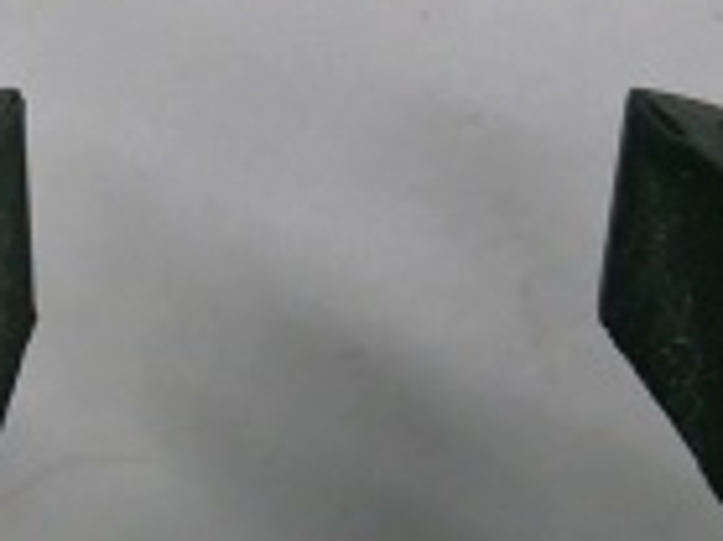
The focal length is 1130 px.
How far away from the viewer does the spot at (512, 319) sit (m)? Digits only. 0.133
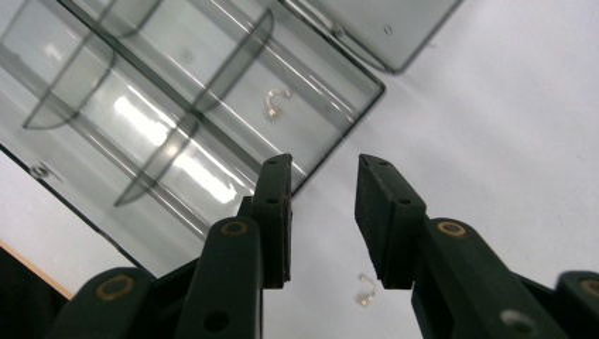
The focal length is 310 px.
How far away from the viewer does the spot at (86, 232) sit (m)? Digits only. 0.174
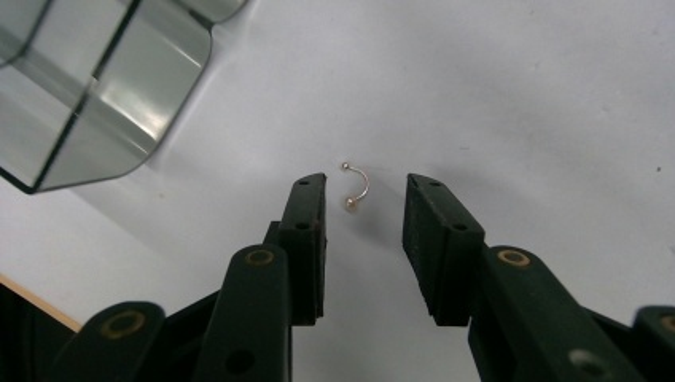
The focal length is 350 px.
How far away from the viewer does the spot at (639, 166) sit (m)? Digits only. 0.112
